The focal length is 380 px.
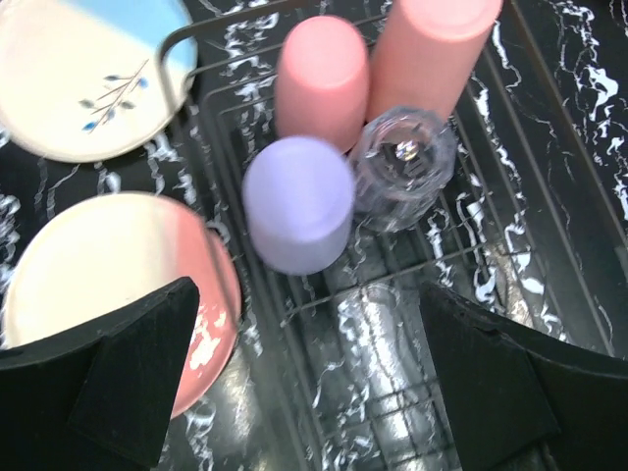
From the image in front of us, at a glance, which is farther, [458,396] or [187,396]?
[187,396]

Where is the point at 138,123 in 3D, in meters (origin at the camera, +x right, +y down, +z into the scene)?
(-0.169, -0.111, 0.363)

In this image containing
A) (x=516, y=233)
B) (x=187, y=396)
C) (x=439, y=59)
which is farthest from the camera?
(x=516, y=233)

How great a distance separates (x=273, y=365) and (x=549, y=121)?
1.175 feet

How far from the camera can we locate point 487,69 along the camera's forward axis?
38.2cm

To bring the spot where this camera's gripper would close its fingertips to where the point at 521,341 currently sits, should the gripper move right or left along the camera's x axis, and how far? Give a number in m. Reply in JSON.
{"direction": "right", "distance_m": 0.049}

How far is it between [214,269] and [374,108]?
0.197m

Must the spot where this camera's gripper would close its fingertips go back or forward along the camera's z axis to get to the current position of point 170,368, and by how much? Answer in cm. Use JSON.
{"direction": "back", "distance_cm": 3.0}

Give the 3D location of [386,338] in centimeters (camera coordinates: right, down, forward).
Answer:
(6.5, 9.1, 35.0)

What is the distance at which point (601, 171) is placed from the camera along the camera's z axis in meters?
0.370

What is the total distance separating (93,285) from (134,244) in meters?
0.052

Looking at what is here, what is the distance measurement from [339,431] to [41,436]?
1.037ft

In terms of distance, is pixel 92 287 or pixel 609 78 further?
pixel 609 78

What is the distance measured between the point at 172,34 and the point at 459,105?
26.9cm

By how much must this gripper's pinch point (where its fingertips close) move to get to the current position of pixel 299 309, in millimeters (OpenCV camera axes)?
(-13, 45, 203)

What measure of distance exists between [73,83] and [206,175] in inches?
6.24

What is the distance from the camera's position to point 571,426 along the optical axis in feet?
0.212

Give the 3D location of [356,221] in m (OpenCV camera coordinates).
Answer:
(0.037, -0.016, 0.342)

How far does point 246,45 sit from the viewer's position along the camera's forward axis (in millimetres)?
383

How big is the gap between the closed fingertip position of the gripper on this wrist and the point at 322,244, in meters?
0.074

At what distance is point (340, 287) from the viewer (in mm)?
355

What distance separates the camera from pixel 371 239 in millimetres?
360

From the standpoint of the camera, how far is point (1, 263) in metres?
0.355

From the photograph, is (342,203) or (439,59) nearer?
(342,203)

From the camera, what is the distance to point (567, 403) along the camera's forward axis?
0.215ft

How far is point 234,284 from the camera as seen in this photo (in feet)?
1.120

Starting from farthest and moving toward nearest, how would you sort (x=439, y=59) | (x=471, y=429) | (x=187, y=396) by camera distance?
(x=187, y=396)
(x=439, y=59)
(x=471, y=429)
